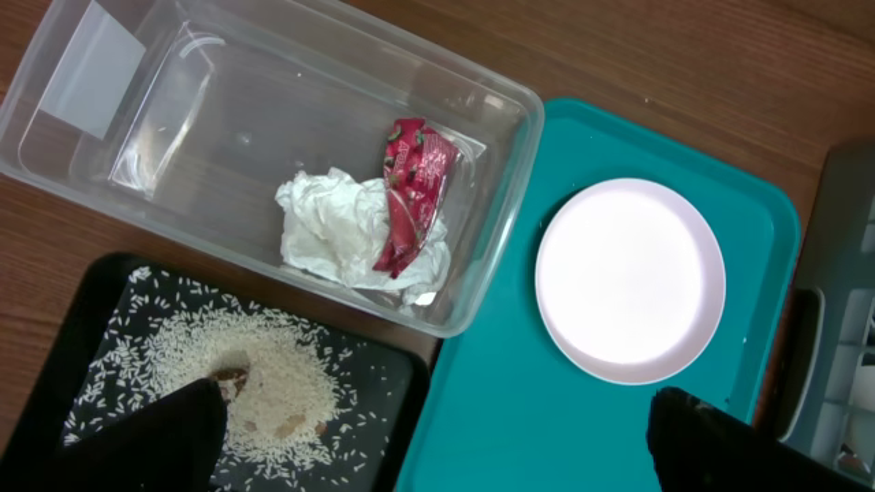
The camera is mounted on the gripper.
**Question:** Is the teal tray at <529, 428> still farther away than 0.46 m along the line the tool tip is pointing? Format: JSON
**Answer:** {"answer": false}

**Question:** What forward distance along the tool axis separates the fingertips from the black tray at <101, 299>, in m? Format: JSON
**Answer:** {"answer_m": 0.226}

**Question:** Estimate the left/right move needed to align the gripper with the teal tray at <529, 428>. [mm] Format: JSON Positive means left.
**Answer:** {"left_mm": -82}

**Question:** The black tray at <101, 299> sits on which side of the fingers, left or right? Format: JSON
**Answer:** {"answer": "left"}

